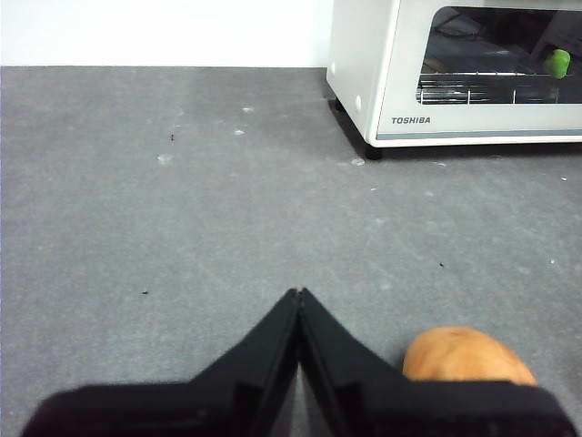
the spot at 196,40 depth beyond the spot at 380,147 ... 25.9 cm
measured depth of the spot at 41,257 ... 30.7 cm
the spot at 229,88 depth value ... 62.2 cm
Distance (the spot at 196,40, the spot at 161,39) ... 5.6 cm
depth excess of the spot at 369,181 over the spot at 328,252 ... 9.3 cm
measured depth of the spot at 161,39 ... 67.6 cm
